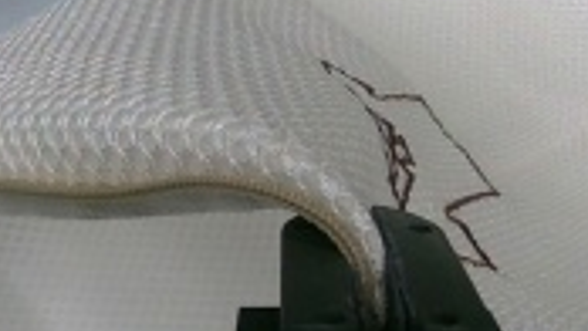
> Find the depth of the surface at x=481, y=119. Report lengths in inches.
10.9 inches
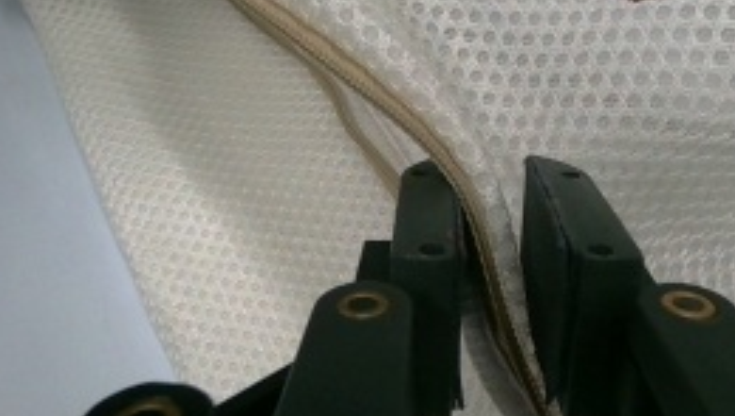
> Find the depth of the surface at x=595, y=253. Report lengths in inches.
2.9 inches
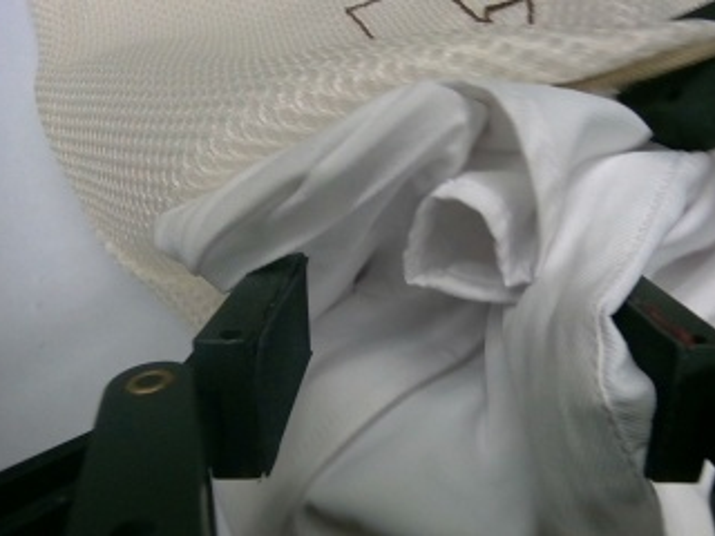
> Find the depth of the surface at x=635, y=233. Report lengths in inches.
2.9 inches
